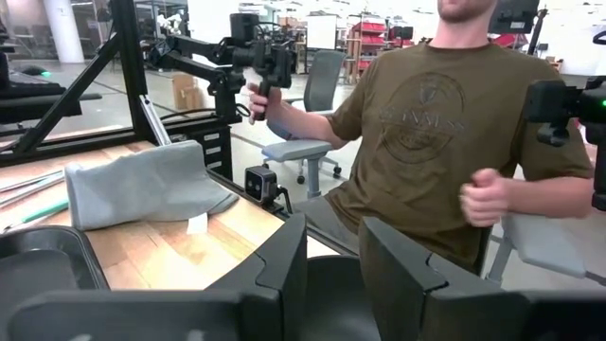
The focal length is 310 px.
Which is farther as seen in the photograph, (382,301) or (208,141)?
(208,141)

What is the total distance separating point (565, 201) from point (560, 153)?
7.9 cm

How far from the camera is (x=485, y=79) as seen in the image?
54.3cm

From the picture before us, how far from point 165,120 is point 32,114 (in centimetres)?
46.8

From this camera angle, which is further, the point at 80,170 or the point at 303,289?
the point at 80,170

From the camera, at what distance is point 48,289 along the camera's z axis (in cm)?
30.7

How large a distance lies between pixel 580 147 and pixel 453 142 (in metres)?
0.188

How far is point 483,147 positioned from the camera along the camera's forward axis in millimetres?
548

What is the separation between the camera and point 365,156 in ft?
2.327

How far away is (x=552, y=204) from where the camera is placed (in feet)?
1.595

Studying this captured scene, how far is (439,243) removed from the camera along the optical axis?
0.626 meters

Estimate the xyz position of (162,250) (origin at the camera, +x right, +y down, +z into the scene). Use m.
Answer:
(-0.176, 0.095, 0.375)

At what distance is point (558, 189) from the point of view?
0.487 meters

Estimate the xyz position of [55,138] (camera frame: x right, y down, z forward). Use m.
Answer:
(-0.562, -0.078, 0.681)

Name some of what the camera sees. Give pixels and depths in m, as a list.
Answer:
- seated person [445,123]: 0.564 m

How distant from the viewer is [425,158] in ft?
1.939

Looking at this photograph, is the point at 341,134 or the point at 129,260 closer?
the point at 129,260

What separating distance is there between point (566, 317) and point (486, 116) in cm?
58.9
